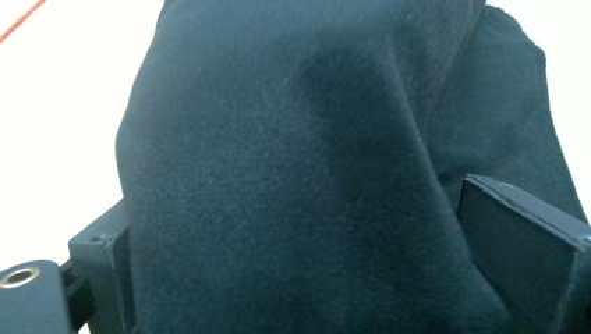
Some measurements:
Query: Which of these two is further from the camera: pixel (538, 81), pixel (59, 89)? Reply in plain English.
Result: Seen from the camera, of pixel (538, 81) and pixel (59, 89) the further one is pixel (59, 89).
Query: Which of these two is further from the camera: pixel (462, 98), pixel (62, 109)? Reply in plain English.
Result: Seen from the camera, of pixel (462, 98) and pixel (62, 109) the further one is pixel (62, 109).
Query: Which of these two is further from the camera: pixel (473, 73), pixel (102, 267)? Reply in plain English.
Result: Seen from the camera, of pixel (473, 73) and pixel (102, 267) the further one is pixel (473, 73).
